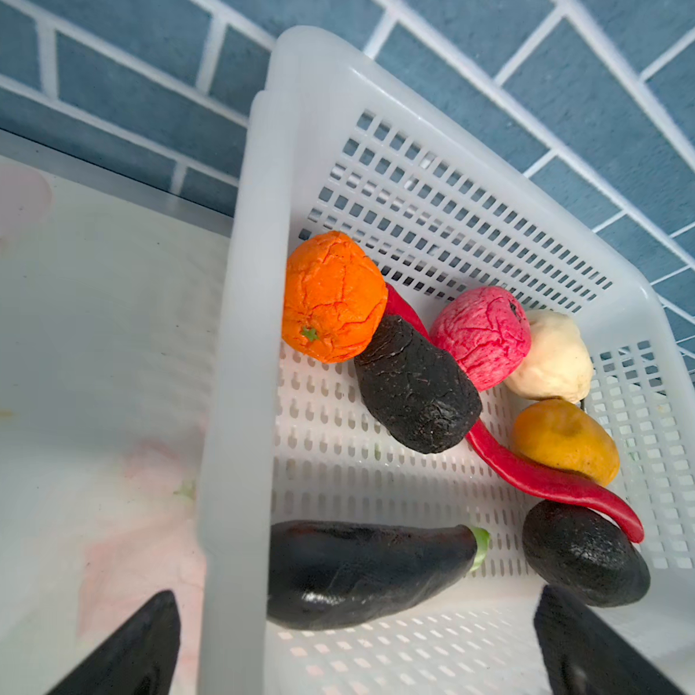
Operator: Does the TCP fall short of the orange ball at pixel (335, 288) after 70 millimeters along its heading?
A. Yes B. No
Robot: A
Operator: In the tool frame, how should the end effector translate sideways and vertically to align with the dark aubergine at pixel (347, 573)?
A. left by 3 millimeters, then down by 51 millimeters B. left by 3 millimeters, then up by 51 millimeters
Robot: A
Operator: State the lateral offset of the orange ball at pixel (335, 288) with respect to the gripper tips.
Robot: Left by 9 millimeters.
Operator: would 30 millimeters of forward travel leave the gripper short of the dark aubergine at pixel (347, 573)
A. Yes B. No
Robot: A
